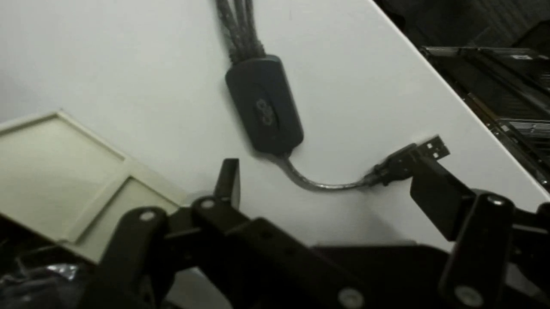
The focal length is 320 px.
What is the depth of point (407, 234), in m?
0.203
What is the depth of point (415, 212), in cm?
19.5
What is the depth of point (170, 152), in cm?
19.1
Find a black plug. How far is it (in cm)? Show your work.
Pixel: (394, 170)
Endpoints: (368, 182), (443, 143)
Apparent span = √((443 - 368)² + (182 - 143)²) = 85 px
True span ≈ 4.5 cm
Distance from the camera = focal length · true span / apparent span = 320 · 4.5 / 85 = 16.9 cm
